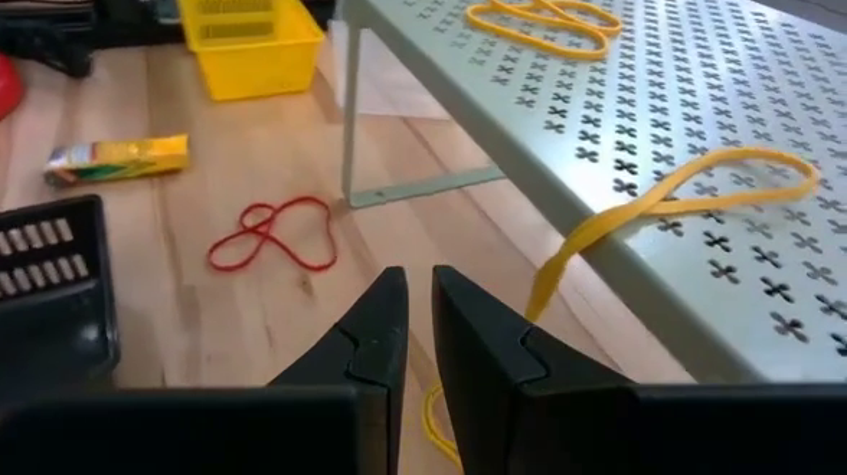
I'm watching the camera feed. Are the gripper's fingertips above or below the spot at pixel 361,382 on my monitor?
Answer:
above
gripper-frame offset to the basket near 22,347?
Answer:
left: 19.7cm, then down: 9.3cm, then forward: 10.3cm
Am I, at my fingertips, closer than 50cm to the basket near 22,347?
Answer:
yes
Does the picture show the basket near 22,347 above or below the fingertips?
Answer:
below
